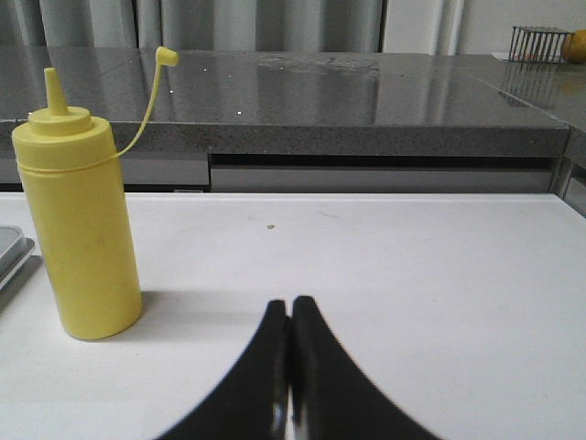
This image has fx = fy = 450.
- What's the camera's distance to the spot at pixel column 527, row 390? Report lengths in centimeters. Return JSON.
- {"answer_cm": 32.1}
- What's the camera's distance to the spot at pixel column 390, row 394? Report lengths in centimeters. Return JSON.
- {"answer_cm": 31.6}
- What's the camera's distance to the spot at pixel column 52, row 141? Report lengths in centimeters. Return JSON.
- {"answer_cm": 28.6}
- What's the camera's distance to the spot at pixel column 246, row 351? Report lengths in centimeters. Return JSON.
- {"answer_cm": 8.6}
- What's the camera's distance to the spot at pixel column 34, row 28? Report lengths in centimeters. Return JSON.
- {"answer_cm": 108.5}
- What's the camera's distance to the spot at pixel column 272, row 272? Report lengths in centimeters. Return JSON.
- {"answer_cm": 44.4}
